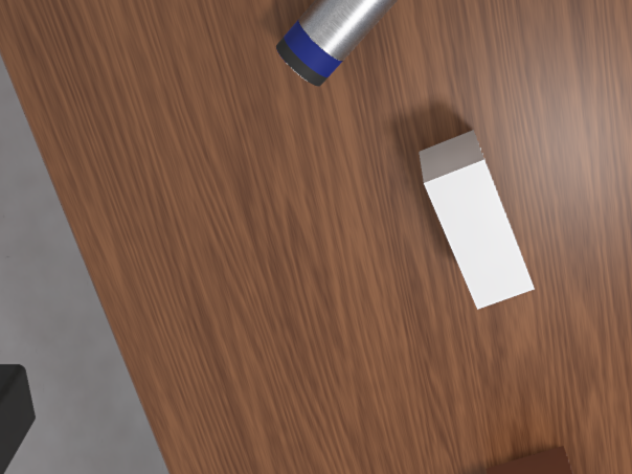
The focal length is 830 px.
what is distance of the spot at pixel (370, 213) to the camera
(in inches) Approximately 16.0 inches.
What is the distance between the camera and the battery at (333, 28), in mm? Approximately 344 millimeters.
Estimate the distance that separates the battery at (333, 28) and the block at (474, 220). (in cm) Approximately 10.2 centimeters.
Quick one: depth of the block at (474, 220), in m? Approximately 0.362 meters.
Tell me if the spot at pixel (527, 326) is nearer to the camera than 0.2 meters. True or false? False.
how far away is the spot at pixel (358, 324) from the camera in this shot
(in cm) Approximately 43.6 centimeters.
